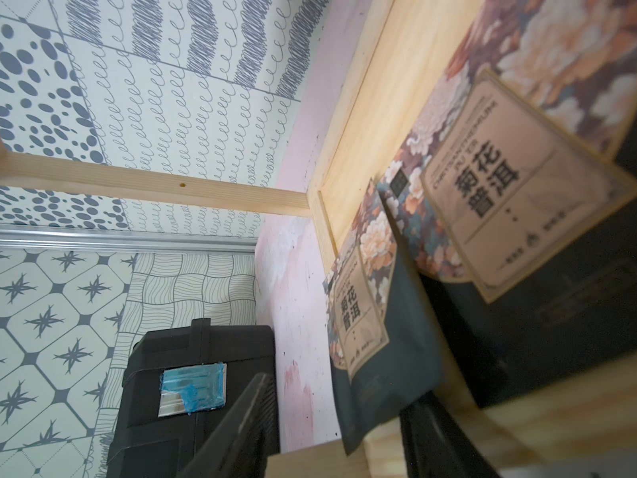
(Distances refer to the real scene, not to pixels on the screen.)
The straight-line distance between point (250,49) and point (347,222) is 28.9 centimetres.
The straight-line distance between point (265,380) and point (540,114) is 10.3 centimetres.
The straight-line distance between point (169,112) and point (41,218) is 37.1 centimetres.
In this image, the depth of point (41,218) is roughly 53.7 centimetres.
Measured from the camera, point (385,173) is 12.4 centimetres away.
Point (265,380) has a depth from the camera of 8.8 centimetres.
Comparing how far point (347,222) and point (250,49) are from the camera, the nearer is point (347,222).
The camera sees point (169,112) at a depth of 38.9 centimetres.
